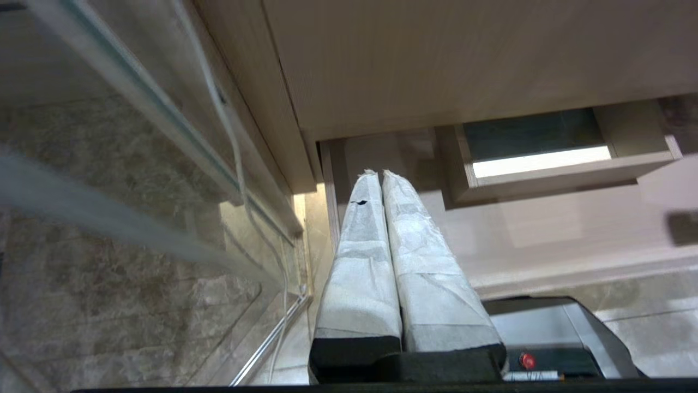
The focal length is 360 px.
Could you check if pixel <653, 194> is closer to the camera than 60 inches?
Yes
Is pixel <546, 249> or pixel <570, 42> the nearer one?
Pixel <570, 42>
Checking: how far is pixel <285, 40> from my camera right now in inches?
About 13.4 inches
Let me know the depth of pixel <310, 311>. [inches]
About 34.2 inches
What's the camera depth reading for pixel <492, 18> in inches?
About 13.7 inches
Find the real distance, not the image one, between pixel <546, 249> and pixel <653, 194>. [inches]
About 11.3 inches
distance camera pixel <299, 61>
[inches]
About 14.7 inches
